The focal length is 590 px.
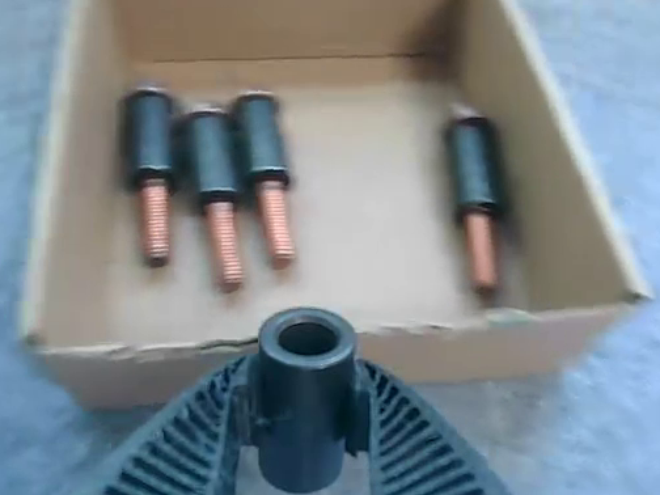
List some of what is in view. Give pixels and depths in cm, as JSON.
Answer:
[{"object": "sleeve", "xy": [304, 342], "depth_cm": 12.2}]

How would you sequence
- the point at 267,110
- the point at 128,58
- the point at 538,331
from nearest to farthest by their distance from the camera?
the point at 538,331 → the point at 267,110 → the point at 128,58

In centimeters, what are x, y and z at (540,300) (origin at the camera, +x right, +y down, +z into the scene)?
(7.0, 1.8, 19.5)

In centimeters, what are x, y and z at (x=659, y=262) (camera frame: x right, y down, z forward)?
(12.1, 0.6, 21.6)

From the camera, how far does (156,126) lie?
8.39 inches

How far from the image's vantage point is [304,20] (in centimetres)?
24.5

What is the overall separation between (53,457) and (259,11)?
0.18 meters

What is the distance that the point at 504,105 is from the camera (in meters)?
0.21

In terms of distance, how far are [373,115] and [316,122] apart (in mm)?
24

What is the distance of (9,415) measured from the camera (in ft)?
0.57

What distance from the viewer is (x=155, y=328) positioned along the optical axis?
7.48 inches

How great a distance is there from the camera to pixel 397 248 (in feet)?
0.69

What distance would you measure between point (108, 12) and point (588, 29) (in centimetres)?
21.6

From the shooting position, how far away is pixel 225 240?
19.6 centimetres

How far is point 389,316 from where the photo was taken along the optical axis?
19.7 cm

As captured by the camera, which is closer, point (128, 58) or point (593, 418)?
point (593, 418)

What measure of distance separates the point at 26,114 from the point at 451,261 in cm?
17.5

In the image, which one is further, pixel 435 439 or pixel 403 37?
pixel 403 37
